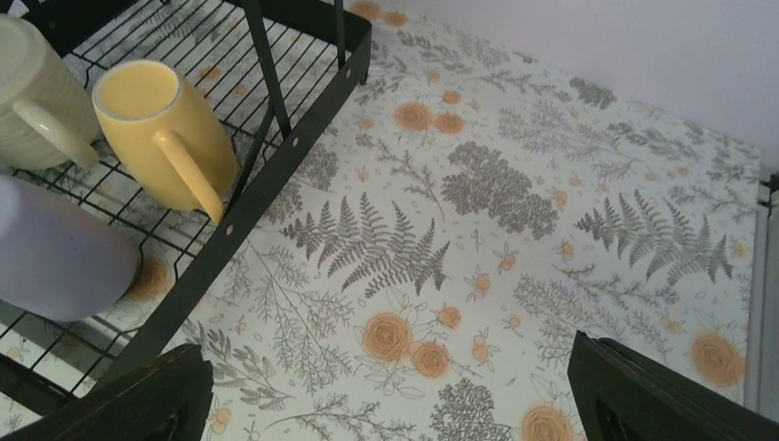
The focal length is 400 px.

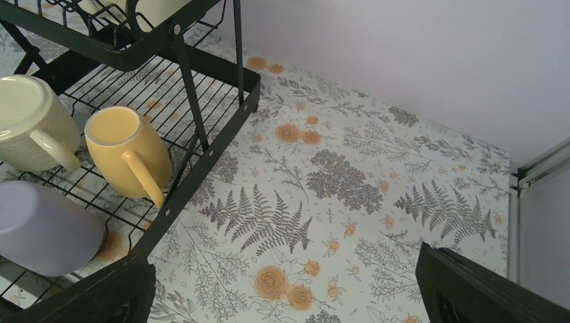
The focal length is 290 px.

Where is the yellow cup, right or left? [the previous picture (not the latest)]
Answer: left
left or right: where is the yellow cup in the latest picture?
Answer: left
